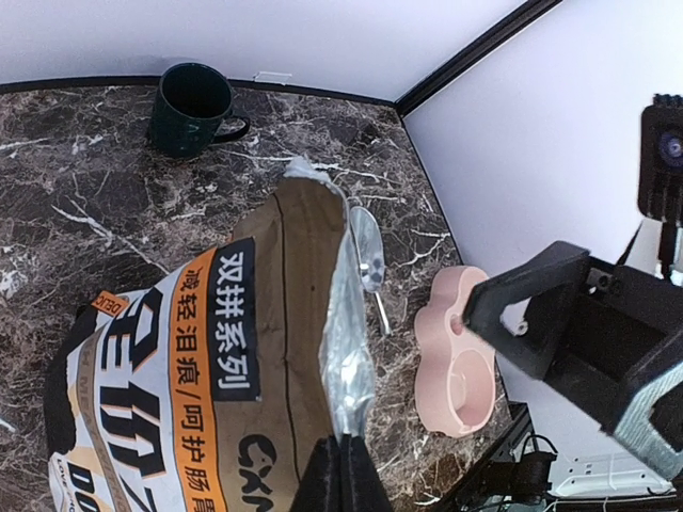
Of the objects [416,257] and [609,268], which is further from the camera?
[416,257]

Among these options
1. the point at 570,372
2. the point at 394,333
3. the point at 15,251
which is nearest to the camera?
the point at 570,372

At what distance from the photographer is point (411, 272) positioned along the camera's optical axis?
59.1cm

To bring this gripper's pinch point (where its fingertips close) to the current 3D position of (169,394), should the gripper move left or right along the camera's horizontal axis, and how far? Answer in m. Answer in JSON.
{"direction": "left", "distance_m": 0.063}

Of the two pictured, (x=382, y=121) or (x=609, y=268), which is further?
(x=382, y=121)

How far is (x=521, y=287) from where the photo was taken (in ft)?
0.410

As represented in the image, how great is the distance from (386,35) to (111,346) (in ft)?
2.021

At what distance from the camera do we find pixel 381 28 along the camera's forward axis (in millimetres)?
525

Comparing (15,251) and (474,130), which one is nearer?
(15,251)

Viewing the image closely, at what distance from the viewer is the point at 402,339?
531mm

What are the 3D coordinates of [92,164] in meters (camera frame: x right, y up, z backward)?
(-0.273, 0.105, -0.346)

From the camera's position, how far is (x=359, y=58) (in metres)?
0.592

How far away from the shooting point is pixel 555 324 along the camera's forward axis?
5.75 inches

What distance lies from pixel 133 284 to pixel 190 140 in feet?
0.568

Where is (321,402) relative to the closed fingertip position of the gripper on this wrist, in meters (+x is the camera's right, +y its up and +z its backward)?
(-0.005, 0.015, 0.000)

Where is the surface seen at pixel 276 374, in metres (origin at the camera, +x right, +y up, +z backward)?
(-0.017, -0.036, -0.107)

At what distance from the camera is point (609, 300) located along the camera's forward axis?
131mm

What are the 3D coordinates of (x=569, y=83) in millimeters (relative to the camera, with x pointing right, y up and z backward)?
(432, 316, -520)

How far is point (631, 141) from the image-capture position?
1.499 feet

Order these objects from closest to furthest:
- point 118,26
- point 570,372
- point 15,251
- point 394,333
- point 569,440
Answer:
1. point 570,372
2. point 15,251
3. point 118,26
4. point 394,333
5. point 569,440

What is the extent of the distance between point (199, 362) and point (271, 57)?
0.530 m

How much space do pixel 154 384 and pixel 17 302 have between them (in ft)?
0.890

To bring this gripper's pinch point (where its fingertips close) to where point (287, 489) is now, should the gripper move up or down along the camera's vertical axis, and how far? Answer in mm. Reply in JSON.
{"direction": "down", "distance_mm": 19}

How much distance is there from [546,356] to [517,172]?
591 millimetres

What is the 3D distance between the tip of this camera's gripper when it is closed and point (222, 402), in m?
0.045

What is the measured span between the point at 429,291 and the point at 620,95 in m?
0.497

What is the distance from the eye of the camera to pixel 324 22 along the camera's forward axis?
18.79 inches
